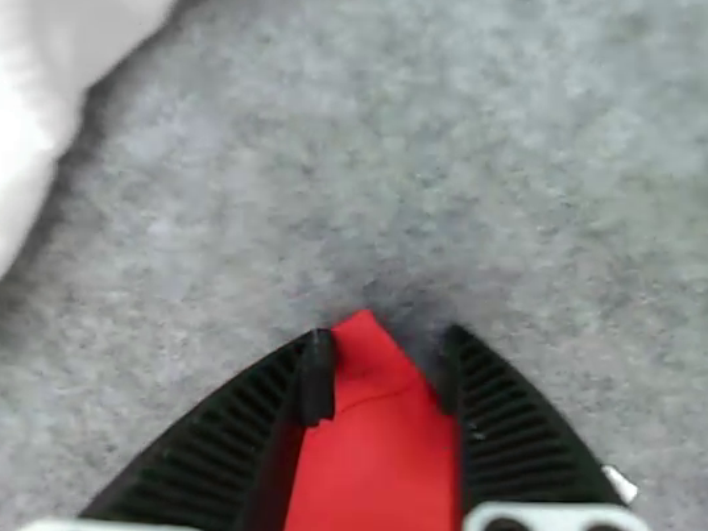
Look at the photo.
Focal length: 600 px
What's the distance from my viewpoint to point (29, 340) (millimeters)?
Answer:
118 millimeters
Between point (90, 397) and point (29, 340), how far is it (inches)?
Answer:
0.7 inches
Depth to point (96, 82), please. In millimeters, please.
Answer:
90 millimeters
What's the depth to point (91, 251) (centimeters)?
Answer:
10.6 centimeters
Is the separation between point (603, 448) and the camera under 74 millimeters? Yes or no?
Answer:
No
